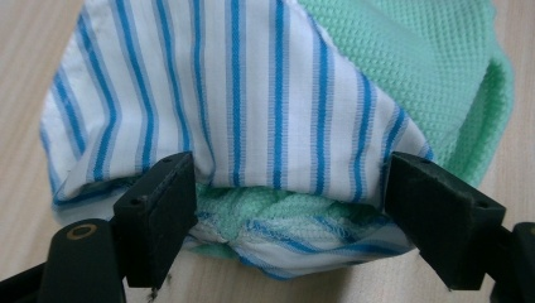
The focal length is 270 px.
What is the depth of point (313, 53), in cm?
8.3
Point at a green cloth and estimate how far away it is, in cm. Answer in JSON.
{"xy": [459, 86], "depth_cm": 10.4}
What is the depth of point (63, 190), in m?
0.089
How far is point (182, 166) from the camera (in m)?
0.083
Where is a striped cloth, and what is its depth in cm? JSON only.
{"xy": [216, 78], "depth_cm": 9.6}
